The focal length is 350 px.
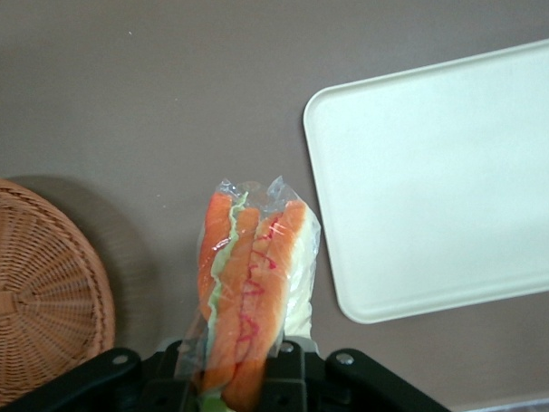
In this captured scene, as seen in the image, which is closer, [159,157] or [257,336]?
[257,336]

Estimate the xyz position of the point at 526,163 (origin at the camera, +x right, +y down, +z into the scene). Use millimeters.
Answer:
(279, -47, 389)

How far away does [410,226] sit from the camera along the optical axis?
39.7 centimetres

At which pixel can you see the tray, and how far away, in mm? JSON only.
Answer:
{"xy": [441, 176], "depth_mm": 392}

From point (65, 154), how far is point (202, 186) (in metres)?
0.163

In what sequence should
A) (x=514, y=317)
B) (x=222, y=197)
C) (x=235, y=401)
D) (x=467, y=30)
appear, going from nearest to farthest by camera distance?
(x=235, y=401) < (x=222, y=197) < (x=467, y=30) < (x=514, y=317)

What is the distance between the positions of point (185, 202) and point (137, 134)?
9.4 cm

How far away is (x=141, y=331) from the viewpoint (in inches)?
16.38

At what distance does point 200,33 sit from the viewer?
1.266ft

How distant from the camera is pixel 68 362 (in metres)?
0.405

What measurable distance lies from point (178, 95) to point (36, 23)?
0.178 metres

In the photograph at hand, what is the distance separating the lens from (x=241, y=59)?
38.7cm

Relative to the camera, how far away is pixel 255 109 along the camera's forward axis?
391 millimetres

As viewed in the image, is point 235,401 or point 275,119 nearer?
point 235,401

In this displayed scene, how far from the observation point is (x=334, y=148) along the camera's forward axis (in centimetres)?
39.1

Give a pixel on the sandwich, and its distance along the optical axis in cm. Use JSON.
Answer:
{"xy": [250, 283], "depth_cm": 13.4}

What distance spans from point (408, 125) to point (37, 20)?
1.405ft

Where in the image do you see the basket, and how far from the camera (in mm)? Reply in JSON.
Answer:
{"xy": [33, 293], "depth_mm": 398}

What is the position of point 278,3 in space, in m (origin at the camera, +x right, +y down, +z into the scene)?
(0.004, -0.221, 0.381)

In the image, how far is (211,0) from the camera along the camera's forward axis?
38.3 centimetres
